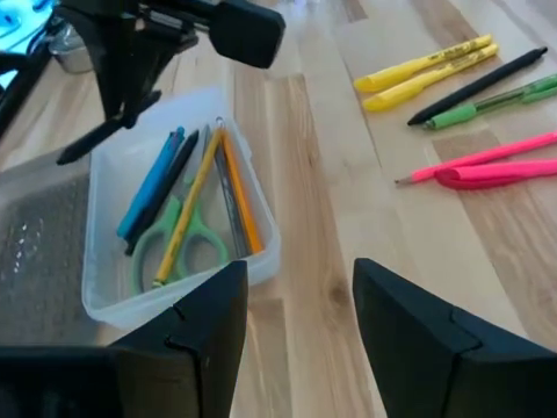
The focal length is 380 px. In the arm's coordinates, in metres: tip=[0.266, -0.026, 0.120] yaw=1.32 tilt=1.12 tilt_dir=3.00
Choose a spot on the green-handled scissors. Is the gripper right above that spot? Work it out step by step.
Green-handled scissors: at (200, 232)
Spot straight below the gripper: (342, 407)
Gap right in the picture ≈ -0.088 m
Gap up in the picture ≈ 0.121 m
Picture right, in the arm's axes = (cos(yaw), sin(yaw)) = (cos(1.32), sin(1.32)) = (0.248, 0.969)
Picture up, in the arm's axes = (-sin(yaw), cos(yaw)) = (-0.969, 0.248)
Move = gap right × picture right + gap up × picture up = -0.088 × (0.248, 0.969) + 0.121 × (-0.969, 0.248) = (-0.139, -0.055) m
Goal = tip + move = (0.266, -0.026) + (-0.139, -0.055) = (0.127, -0.081) m
Distance to move = √((-0.139)² + (-0.055)²) = 0.149 m
Lined up (within 0.02 m)? 0.149 ≥ 0.02, so no
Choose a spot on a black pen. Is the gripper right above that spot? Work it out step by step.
Black pen: at (504, 71)
Spot straight below the gripper: (342, 407)
Gap right in the picture ≈ 0.174 m
Gap up in the picture ≈ 0.248 m
Picture right, in the arm's axes = (cos(yaw), sin(yaw)) = (cos(1.32), sin(1.32)) = (0.248, 0.969)
Picture up, in the arm's axes = (-sin(yaw), cos(yaw)) = (-0.969, 0.248)
Move = gap right × picture right + gap up × picture up = 0.174 × (0.248, 0.969) + 0.248 × (-0.969, 0.248) = (-0.197, 0.230) m
Goal = tip + move = (0.266, -0.026) + (-0.197, 0.230) = (0.069, 0.204) m
Distance to move = √((-0.197)² + 0.230²) = 0.303 m
Lined up (within 0.02 m)? 0.303 ≥ 0.02, so no
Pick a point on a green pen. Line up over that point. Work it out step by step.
Green pen: at (548, 86)
Spot straight below the gripper: (342, 407)
Gap right in the picture ≈ 0.194 m
Gap up in the picture ≈ 0.216 m
Picture right, in the arm's axes = (cos(yaw), sin(yaw)) = (cos(1.32), sin(1.32)) = (0.248, 0.969)
Picture up, in the arm's axes = (-sin(yaw), cos(yaw)) = (-0.969, 0.248)
Move = gap right × picture right + gap up × picture up = 0.194 × (0.248, 0.969) + 0.216 × (-0.969, 0.248) = (-0.161, 0.242) m
Goal = tip + move = (0.266, -0.026) + (-0.161, 0.242) = (0.105, 0.216) m
Distance to move = √((-0.161)² + 0.242²) = 0.291 m
Already lined up (within 0.02 m)? 0.291 ≥ 0.02, so no
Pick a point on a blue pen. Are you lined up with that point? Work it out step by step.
Blue pen: at (158, 170)
Spot straight below the gripper: (342, 407)
Gap right in the picture ≈ -0.134 m
Gap up in the picture ≈ 0.195 m
Picture right, in the arm's axes = (cos(yaw), sin(yaw)) = (cos(1.32), sin(1.32)) = (0.248, 0.969)
Picture up, in the arm's axes = (-sin(yaw), cos(yaw)) = (-0.969, 0.248)
Move = gap right × picture right + gap up × picture up = -0.134 × (0.248, 0.969) + 0.195 × (-0.969, 0.248) = (-0.222, -0.081) m
Goal = tip + move = (0.266, -0.026) + (-0.222, -0.081) = (0.044, -0.107) m
Distance to move = √((-0.222)² + (-0.081)²) = 0.236 m
Lined up (within 0.02 m)? 0.236 ≥ 0.02, so no
